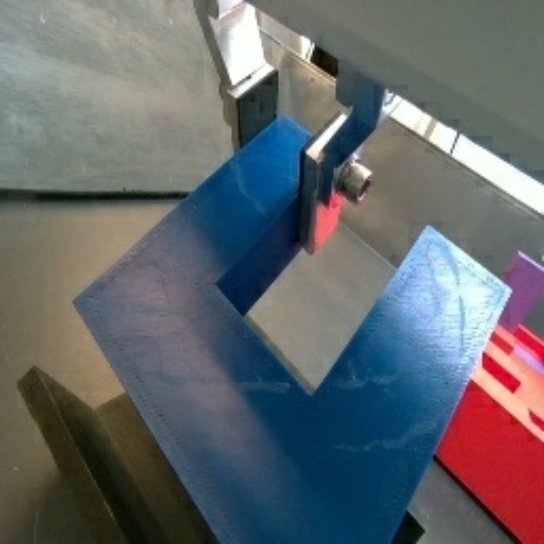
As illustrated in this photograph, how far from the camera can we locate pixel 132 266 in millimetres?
110

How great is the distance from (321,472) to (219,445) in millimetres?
26

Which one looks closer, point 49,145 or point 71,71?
point 49,145

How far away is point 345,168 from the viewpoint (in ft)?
0.376

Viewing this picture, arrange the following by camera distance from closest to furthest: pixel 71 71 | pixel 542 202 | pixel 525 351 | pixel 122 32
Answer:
pixel 71 71 < pixel 122 32 < pixel 525 351 < pixel 542 202

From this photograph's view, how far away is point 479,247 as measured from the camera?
1.534 feet

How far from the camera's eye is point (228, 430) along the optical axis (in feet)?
0.287

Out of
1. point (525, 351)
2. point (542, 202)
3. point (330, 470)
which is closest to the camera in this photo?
point (330, 470)

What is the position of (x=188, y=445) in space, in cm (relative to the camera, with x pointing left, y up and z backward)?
(2.0, -3.4, -8.6)

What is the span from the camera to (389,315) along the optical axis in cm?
10.1

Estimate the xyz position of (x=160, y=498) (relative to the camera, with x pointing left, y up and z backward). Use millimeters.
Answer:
(41, -66, -128)

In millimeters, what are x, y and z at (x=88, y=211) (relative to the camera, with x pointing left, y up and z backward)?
(136, 34, -251)

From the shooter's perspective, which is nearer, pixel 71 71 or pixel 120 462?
pixel 120 462

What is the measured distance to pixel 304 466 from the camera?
3.27 inches

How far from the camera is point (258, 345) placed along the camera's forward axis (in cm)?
9.8

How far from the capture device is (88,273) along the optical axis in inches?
8.09

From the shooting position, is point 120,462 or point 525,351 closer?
point 120,462

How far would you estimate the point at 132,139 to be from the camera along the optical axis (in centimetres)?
29.8

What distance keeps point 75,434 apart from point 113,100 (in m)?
0.250

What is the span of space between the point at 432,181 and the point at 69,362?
19.70 inches

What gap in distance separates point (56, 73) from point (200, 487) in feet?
0.885

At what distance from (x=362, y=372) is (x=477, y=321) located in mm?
39
